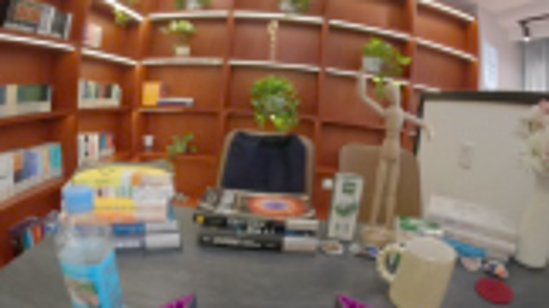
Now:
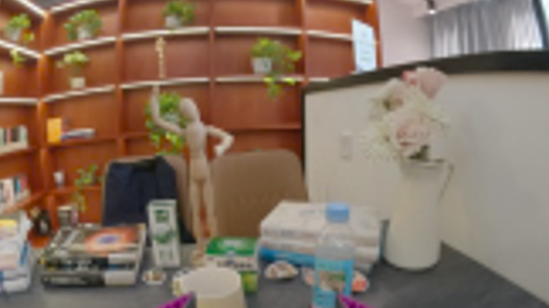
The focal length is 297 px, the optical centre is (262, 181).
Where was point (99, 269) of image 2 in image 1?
[276, 233]
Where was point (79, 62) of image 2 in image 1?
[185, 31]
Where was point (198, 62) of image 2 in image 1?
[308, 51]
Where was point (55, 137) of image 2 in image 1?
[151, 100]
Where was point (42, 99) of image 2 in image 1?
[141, 62]
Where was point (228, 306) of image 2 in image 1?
[448, 271]
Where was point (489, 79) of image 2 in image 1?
out of view
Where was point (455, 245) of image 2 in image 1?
out of view
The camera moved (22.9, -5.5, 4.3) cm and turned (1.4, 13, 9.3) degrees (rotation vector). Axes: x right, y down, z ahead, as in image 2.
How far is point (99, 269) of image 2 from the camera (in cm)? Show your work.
Match in image 1: (276, 233)
Lens distortion: too large to triangulate
Estimated depth: about 48.2 cm
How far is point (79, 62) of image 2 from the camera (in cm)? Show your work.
Match in image 1: (185, 31)
Lens distortion: too large to triangulate
Estimated depth: about 205.6 cm
